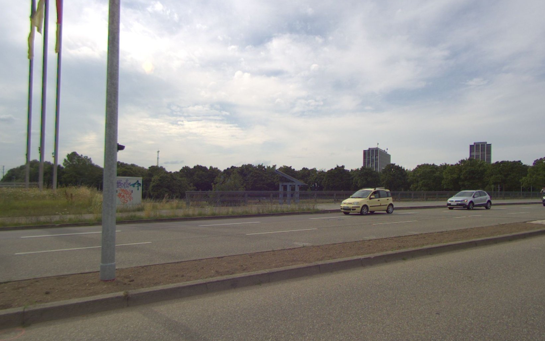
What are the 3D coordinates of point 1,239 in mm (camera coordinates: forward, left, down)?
(9439, 8210, 1991)

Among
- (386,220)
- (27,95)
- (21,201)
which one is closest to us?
(386,220)

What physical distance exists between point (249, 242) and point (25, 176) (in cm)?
2982

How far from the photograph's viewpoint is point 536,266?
610 centimetres

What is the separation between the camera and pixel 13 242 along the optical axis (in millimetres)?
8696

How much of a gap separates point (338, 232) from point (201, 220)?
24.0 ft

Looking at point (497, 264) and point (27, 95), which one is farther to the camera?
point (27, 95)

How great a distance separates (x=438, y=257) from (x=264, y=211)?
13141mm

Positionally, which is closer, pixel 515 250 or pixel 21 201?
pixel 515 250

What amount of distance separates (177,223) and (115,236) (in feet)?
12.4

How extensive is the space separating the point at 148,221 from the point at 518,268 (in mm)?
13562

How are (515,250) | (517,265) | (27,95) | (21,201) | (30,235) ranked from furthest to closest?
(27,95), (21,201), (30,235), (515,250), (517,265)

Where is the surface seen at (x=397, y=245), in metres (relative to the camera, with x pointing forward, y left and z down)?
(7.02, -2.65, 1.54)

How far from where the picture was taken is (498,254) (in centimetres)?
712

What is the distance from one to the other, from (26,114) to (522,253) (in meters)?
35.8

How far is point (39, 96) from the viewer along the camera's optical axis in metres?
24.5

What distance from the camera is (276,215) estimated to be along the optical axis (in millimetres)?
17665

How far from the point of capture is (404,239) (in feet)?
25.1

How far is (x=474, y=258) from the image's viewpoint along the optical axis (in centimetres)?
661

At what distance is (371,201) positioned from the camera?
1981cm

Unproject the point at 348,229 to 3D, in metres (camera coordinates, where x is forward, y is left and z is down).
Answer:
(10.94, -2.51, 1.90)

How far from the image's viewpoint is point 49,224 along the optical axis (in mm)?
13198
